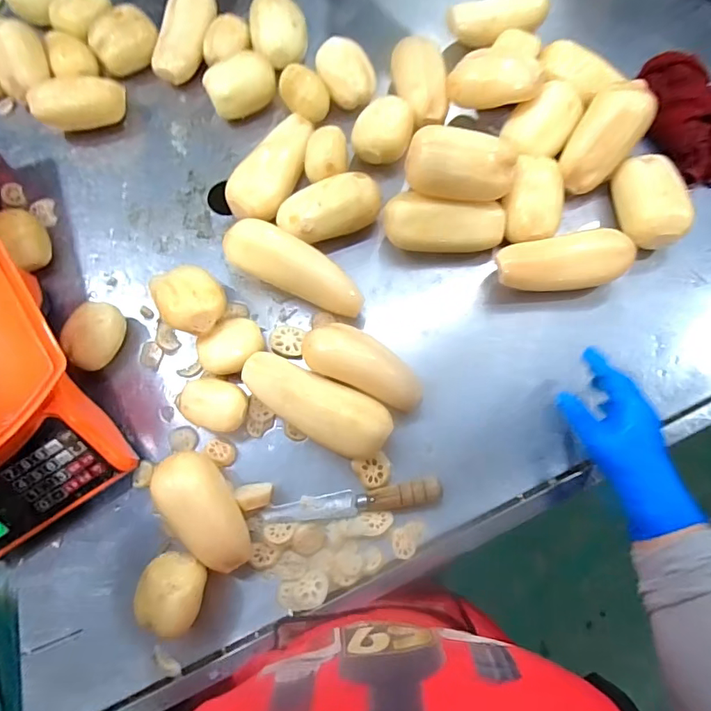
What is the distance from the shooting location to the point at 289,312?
615mm

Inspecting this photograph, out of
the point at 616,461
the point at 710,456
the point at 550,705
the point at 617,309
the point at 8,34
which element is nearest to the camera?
the point at 550,705

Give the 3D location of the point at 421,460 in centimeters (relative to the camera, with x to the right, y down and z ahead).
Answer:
(7.9, 12.6, 55.2)

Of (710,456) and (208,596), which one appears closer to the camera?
(208,596)

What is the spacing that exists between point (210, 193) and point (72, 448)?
1.250 ft

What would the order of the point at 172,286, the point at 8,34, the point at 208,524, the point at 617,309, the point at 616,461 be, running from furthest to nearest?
the point at 8,34
the point at 617,309
the point at 172,286
the point at 208,524
the point at 616,461

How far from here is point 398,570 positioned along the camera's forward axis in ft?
1.64

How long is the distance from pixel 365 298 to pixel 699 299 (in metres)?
0.44

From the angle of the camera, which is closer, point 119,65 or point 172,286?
point 172,286

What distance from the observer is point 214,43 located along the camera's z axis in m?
0.69

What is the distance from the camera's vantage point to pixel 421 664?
24.1 centimetres

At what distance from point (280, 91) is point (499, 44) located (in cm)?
32.0

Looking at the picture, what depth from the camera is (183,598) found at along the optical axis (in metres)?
0.47

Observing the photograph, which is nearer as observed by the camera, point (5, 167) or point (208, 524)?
point (208, 524)

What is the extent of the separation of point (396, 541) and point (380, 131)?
0.52 meters

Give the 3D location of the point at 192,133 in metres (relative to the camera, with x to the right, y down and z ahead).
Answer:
(-0.243, -0.330, 0.707)

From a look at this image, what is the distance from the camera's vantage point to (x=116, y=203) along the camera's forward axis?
67.3 cm

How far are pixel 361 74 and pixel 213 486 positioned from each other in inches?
23.08

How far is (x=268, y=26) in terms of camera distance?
0.68 m

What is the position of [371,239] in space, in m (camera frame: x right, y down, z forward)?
(0.022, -0.159, 0.643)

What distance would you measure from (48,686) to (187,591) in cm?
19.2

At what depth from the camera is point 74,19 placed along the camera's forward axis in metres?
0.73

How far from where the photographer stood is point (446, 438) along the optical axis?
55.9 cm
